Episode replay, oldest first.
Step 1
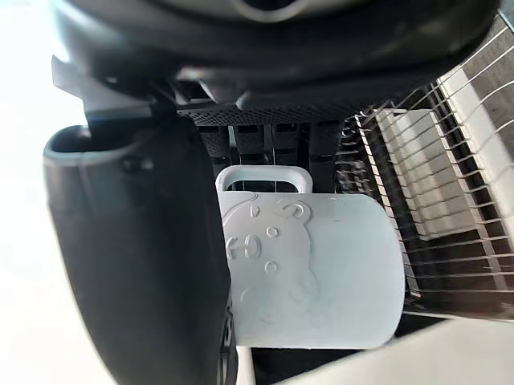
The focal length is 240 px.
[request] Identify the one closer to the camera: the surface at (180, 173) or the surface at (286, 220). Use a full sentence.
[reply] Between the surface at (180, 173) and the surface at (286, 220), the lens is nearest to the surface at (180, 173).
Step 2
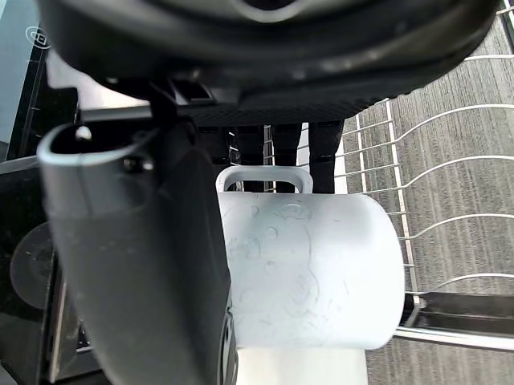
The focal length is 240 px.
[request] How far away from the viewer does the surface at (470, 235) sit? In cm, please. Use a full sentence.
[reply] Relative to the camera, the surface at (470, 235) sits at a depth of 49.7 centimetres.
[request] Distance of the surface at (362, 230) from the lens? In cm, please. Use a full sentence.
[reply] From the lens, the surface at (362, 230) is about 9.5 centimetres away.
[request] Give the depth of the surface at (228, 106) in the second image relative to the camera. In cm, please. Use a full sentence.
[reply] The surface at (228, 106) in the second image has a depth from the camera of 6.6 centimetres.
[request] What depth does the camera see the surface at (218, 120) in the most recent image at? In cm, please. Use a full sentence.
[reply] The camera is separated from the surface at (218, 120) in the most recent image by 8.5 centimetres.
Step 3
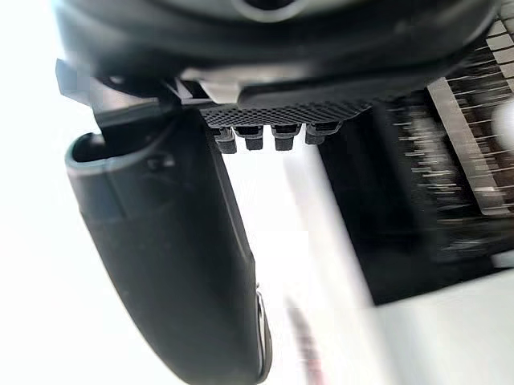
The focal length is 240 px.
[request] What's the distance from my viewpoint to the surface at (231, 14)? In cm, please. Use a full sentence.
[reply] The camera is separated from the surface at (231, 14) by 3.9 centimetres.
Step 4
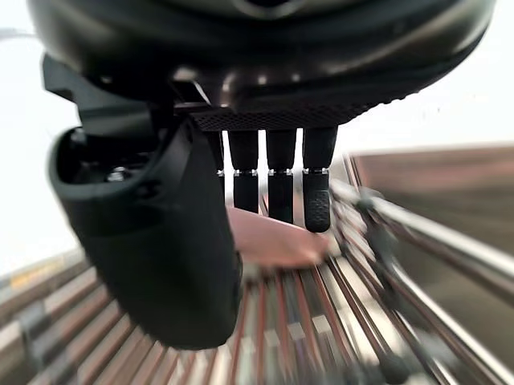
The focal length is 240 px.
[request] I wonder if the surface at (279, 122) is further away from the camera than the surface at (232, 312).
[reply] yep
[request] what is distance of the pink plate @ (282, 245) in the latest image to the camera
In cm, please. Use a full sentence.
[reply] From the lens, the pink plate @ (282, 245) in the latest image is about 12.1 centimetres away.
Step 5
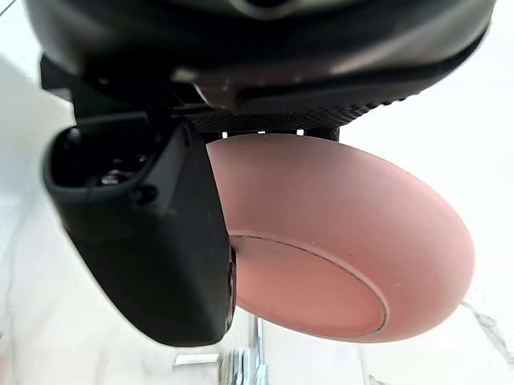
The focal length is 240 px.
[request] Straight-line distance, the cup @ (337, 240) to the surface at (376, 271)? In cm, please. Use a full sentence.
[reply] The distance from the cup @ (337, 240) to the surface at (376, 271) is 1.9 centimetres.
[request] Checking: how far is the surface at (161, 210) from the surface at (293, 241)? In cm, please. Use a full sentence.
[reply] The straight-line distance between the surface at (161, 210) and the surface at (293, 241) is 5.2 centimetres.
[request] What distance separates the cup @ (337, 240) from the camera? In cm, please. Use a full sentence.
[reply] The cup @ (337, 240) sits 8.5 centimetres from the camera.
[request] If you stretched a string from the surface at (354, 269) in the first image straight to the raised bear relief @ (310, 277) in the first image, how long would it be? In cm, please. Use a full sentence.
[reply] As the crow flies, the surface at (354, 269) in the first image to the raised bear relief @ (310, 277) in the first image is 1.7 centimetres.
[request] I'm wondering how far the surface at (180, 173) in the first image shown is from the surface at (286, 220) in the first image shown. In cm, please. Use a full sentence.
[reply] The surface at (180, 173) in the first image shown lies at a distance from the surface at (286, 220) in the first image shown of about 5.2 centimetres.
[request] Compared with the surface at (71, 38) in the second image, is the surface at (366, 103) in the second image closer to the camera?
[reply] nope
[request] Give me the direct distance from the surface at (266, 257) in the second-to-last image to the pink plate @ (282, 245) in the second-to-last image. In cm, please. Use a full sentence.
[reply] The 3D distance between the surface at (266, 257) in the second-to-last image and the pink plate @ (282, 245) in the second-to-last image comes to 1.0 centimetres.
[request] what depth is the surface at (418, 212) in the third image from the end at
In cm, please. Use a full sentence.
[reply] The surface at (418, 212) in the third image from the end sits 25.9 centimetres from the camera.
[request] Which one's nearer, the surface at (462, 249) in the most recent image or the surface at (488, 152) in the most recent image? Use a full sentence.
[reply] Of the surface at (462, 249) in the most recent image and the surface at (488, 152) in the most recent image, nearest the camera position is the surface at (462, 249) in the most recent image.
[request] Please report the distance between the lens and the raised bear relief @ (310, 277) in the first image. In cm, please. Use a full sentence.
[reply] The raised bear relief @ (310, 277) in the first image lies at roughly 8.7 centimetres from the camera.
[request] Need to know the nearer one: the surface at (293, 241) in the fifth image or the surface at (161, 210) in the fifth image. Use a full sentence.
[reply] Between the surface at (293, 241) in the fifth image and the surface at (161, 210) in the fifth image, the one more in the foreground is the surface at (161, 210) in the fifth image.
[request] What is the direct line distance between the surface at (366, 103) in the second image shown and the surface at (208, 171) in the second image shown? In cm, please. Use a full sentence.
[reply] The surface at (208, 171) in the second image shown lies at a distance from the surface at (366, 103) in the second image shown of about 4.9 centimetres.
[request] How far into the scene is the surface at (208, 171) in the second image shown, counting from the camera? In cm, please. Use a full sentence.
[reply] Looking through the camera, the surface at (208, 171) in the second image shown is about 5.9 centimetres away.
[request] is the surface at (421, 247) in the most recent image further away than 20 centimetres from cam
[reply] nope
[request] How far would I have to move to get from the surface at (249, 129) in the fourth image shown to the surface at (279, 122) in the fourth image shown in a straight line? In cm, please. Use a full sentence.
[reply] The estimated distance from the surface at (279, 122) in the fourth image shown to the surface at (249, 129) in the fourth image shown is 1.4 centimetres.
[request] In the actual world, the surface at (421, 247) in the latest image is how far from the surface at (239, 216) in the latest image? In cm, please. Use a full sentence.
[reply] The straight-line distance between the surface at (421, 247) in the latest image and the surface at (239, 216) in the latest image is 6.7 centimetres.
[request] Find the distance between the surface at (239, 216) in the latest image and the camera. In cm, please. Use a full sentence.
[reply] From where the picture was taken, the surface at (239, 216) in the latest image is about 9.1 centimetres away.
